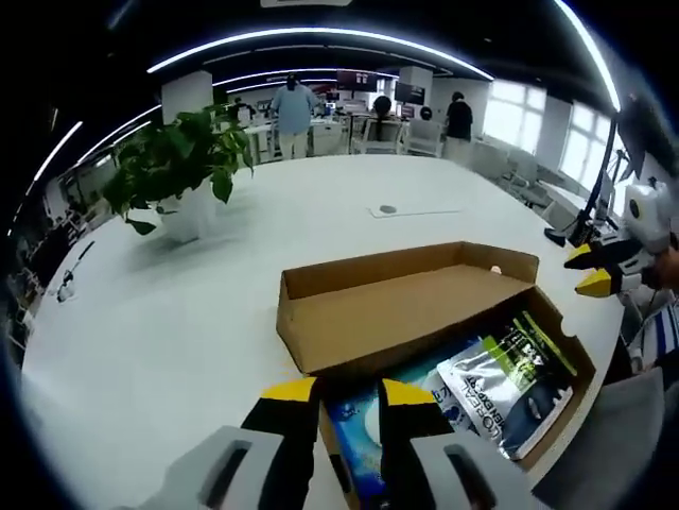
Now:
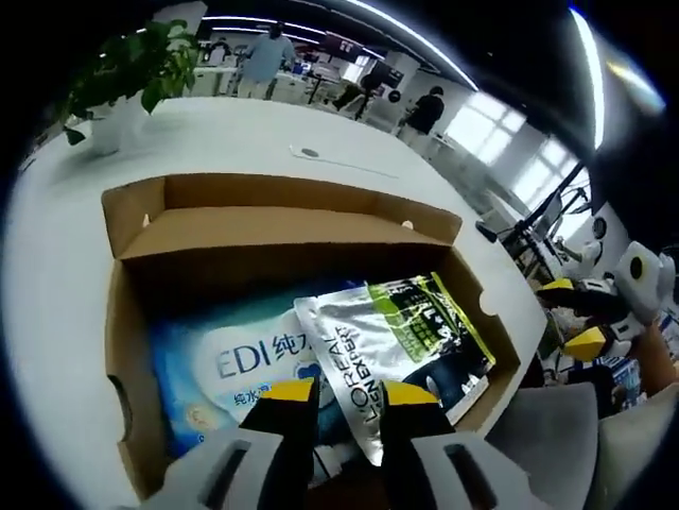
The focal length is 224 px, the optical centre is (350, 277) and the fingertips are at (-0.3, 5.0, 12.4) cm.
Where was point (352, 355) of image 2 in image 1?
[480, 395]
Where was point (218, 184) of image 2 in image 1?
[330, 272]
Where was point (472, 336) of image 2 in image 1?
[558, 357]
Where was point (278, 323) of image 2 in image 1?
[425, 383]
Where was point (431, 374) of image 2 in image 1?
[531, 396]
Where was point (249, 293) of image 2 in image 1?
[400, 365]
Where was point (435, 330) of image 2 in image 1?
[531, 361]
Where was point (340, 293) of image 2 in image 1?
[465, 352]
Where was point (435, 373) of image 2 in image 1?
[534, 394]
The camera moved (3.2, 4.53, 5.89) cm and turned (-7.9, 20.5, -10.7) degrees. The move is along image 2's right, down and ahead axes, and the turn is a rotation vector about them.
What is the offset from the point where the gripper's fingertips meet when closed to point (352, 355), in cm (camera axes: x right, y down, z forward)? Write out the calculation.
Match in image 1: (480, 395)
Lens distortion: too large to triangulate
Depth by eye ~ 13.6 cm
Right of the camera ~ 0.1 cm
Down from the camera ~ 4.9 cm
From the fingertips = (right, down, depth) - fingertips = (0.1, 4.9, 13.6) - (-0.3, 5.0, 12.4) = (0.4, -0.1, 1.2) cm
Between the fingers? maybe
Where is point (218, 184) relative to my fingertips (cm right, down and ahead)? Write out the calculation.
Match in image 1: (330, 272)
Lens distortion: too large to triangulate
Depth by eye ~ 20.4 cm
Right of the camera ~ -14.9 cm
Down from the camera ~ -10.4 cm
From the fingertips = (right, down, depth) - fingertips = (-14.9, -10.4, 20.4) - (-0.3, 5.0, 12.4) = (-14.6, -15.4, 8.0) cm
Between the fingers? no
